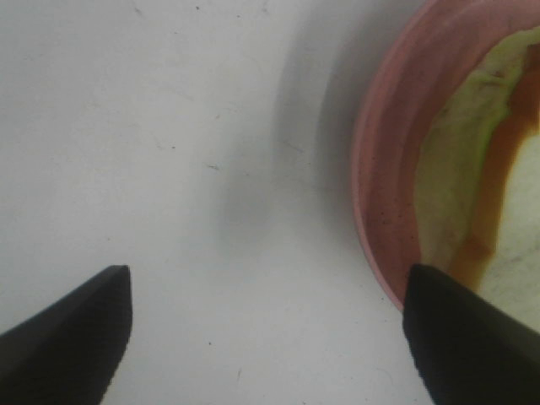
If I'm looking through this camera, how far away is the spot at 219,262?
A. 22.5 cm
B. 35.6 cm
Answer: A
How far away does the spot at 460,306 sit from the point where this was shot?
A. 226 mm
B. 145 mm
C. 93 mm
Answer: C
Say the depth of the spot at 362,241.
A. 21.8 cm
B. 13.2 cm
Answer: A
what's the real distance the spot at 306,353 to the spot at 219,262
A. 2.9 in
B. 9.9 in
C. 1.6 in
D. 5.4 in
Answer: A
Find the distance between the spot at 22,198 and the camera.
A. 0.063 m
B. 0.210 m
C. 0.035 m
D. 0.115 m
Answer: B
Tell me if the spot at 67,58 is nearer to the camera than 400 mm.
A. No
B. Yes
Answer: B
